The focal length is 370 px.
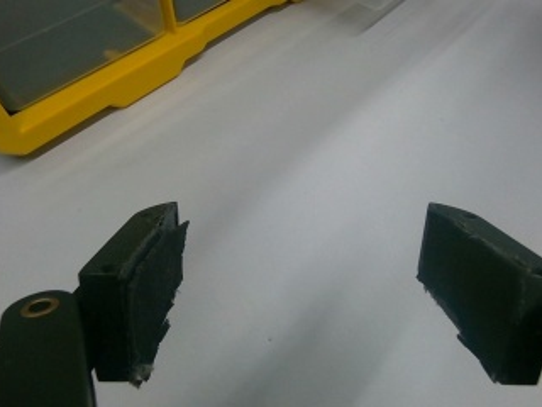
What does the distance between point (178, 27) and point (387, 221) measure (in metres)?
0.197

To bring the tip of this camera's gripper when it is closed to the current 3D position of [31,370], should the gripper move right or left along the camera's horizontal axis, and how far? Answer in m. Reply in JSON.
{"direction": "left", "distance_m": 0.043}

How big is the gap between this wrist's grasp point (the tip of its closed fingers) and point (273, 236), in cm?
8.8

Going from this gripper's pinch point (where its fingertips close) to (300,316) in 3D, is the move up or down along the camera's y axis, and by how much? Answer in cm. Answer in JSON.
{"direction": "down", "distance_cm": 4.7}

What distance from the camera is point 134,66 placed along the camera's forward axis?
24.0cm

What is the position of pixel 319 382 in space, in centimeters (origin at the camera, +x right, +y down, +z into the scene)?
(2.1, 7.7, 15.8)

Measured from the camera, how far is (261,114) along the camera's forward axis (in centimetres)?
25.4

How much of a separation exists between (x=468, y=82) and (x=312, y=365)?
0.240m

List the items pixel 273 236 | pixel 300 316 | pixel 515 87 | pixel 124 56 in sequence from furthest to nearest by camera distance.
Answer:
pixel 515 87
pixel 124 56
pixel 273 236
pixel 300 316

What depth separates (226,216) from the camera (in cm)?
20.6

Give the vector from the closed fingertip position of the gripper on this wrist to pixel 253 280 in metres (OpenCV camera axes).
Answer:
(-0.019, 0.032, 0.072)

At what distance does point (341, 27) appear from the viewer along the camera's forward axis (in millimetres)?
317

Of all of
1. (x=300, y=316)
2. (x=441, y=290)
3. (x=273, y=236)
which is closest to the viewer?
(x=441, y=290)

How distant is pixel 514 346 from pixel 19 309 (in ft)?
0.299

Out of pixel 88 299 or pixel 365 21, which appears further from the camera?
pixel 365 21

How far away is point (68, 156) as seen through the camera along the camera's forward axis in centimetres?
22.8

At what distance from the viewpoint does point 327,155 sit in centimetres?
23.3

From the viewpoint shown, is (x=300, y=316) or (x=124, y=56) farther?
(x=124, y=56)

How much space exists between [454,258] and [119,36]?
9.34 inches

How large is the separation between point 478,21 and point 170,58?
0.275 metres

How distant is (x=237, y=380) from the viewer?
0.158 metres

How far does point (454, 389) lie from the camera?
158mm

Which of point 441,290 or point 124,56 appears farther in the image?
point 124,56

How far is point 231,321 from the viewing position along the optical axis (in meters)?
0.173

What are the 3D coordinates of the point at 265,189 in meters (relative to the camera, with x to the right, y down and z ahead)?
(-0.004, -0.008, 0.217)

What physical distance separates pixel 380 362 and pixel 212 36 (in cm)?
24.9

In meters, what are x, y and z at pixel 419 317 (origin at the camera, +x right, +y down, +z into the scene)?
(0.071, 0.055, 0.175)
